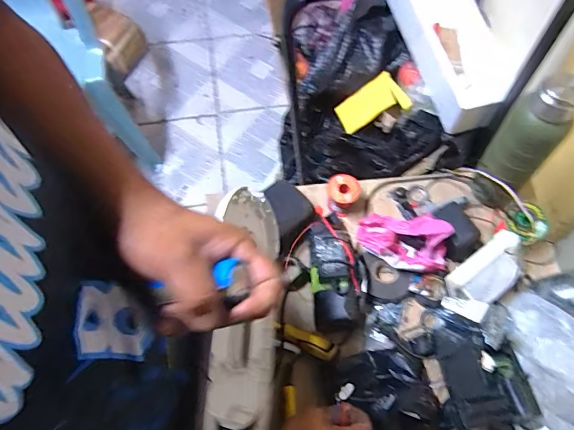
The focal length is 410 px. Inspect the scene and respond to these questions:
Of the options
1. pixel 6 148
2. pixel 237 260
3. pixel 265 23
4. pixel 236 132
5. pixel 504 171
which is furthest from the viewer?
pixel 265 23

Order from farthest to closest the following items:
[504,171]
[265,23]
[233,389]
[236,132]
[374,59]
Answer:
[265,23] → [236,132] → [374,59] → [504,171] → [233,389]

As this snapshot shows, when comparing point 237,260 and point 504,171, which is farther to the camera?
point 504,171

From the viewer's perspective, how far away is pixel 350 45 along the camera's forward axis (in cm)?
120.3

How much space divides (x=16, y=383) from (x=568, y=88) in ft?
2.039

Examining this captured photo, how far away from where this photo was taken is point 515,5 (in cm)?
96.1

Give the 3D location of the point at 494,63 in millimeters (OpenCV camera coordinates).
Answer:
(530, -379, 1024)

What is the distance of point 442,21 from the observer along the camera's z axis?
1.110 m

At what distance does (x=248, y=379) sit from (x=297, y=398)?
17.8 cm

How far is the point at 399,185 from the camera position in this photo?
28.98 inches

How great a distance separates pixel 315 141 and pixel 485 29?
54.5 cm

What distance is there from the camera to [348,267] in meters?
0.583

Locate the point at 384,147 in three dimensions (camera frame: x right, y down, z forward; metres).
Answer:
(0.273, -0.179, 1.123)

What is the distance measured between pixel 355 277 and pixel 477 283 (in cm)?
19.5

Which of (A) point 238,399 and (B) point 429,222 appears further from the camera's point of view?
(B) point 429,222

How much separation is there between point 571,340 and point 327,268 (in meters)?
0.348

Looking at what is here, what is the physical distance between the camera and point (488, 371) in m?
0.497

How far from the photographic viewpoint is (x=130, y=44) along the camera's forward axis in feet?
5.957

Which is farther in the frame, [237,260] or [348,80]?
[348,80]

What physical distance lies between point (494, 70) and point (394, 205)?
1.853 ft

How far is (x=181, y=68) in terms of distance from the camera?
1925 millimetres

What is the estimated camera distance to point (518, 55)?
95.8 cm

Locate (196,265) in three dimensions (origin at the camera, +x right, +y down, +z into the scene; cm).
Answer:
(-5.8, 3.6, 28.4)
